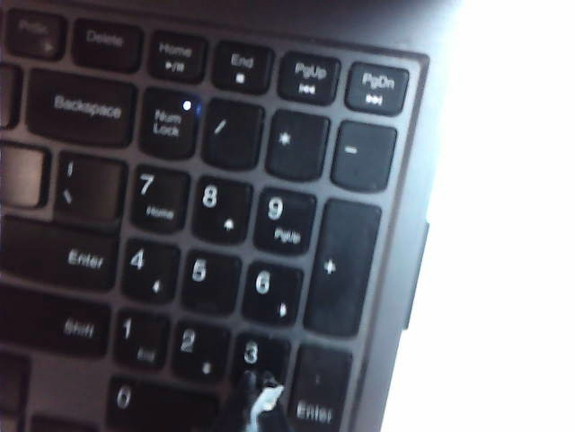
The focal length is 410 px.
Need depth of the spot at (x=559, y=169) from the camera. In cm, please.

Approx. 11.2 cm.

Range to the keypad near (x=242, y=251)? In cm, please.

Approx. 10.1 cm.

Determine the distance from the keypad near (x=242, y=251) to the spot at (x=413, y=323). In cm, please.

Approx. 5.7 cm.

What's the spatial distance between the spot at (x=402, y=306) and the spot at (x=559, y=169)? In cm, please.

Approx. 5.9 cm.

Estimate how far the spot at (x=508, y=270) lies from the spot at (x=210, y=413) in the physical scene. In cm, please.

Approx. 9.1 cm.

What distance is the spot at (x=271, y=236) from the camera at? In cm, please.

Approx. 10.0 cm.

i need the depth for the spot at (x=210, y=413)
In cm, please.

Approx. 10.7 cm.

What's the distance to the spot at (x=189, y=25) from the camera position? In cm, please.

Approx. 9.5 cm.

